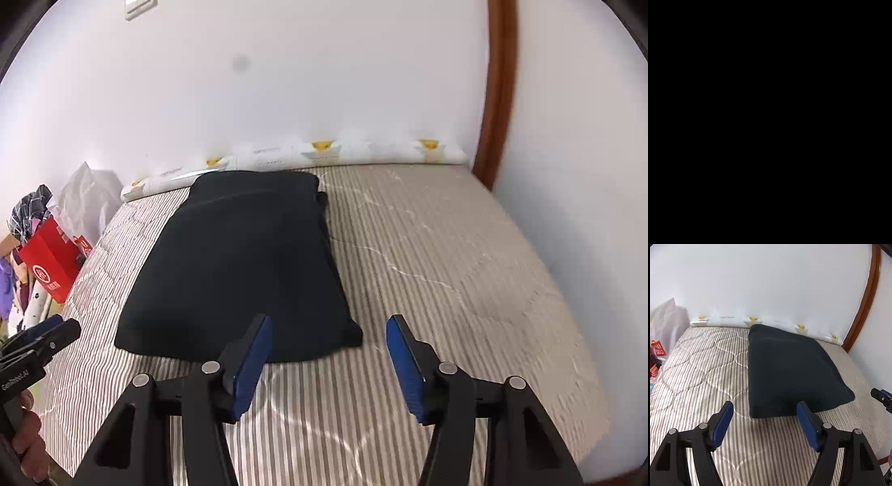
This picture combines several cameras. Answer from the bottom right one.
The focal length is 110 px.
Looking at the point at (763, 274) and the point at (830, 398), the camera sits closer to the point at (830, 398).
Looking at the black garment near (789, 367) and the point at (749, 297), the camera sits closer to the black garment near (789, 367).
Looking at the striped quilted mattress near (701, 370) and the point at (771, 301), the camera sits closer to the striped quilted mattress near (701, 370).
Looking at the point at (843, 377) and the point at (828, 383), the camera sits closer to the point at (828, 383).
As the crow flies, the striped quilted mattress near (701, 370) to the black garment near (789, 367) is twenty-three centimetres.
